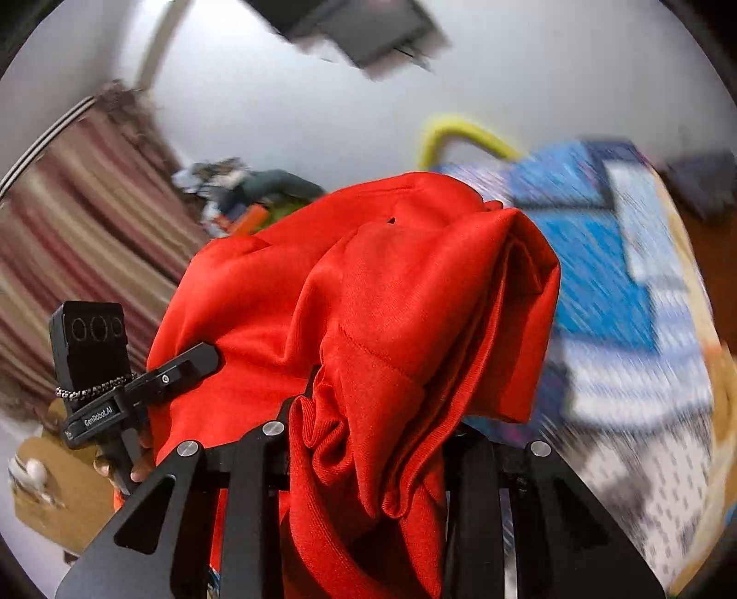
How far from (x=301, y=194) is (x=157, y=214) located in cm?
97.6

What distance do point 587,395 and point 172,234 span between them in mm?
2012

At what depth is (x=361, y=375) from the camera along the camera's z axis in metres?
0.078

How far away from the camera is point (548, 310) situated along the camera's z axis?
95mm

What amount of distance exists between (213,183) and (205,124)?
479mm

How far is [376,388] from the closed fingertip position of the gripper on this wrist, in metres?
0.056

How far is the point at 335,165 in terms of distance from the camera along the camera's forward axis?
4.768 ft

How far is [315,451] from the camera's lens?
77mm

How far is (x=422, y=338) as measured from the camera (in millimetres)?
76

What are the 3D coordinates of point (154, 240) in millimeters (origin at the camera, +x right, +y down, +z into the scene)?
(-1293, -411, 1418)

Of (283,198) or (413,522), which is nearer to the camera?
(413,522)

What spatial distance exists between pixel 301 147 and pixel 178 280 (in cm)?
110.5

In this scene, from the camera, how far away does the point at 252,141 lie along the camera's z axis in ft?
4.716

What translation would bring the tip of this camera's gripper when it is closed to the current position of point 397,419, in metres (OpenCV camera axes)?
(0.010, -0.005, -0.056)

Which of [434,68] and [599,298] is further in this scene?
[434,68]

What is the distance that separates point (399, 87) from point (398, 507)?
136.7cm

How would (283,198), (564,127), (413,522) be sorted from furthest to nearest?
(283,198) > (564,127) > (413,522)

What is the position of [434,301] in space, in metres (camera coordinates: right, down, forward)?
(0.021, -0.001, 0.078)

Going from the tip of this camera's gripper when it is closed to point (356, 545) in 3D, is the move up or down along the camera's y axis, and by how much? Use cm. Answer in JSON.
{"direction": "down", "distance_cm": 4.3}

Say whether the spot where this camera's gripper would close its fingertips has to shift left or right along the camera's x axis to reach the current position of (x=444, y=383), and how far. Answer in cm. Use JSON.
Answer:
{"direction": "right", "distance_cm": 2.4}

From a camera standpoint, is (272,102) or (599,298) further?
(272,102)

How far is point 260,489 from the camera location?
0.190 feet

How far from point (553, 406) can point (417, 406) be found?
299 millimetres

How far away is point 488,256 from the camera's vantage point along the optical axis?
0.079 metres

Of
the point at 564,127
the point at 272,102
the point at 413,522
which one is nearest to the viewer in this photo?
the point at 413,522

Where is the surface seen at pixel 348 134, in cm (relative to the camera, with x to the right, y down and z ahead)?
(-5.5, -86.8, 125.9)

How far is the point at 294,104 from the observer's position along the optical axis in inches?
46.16
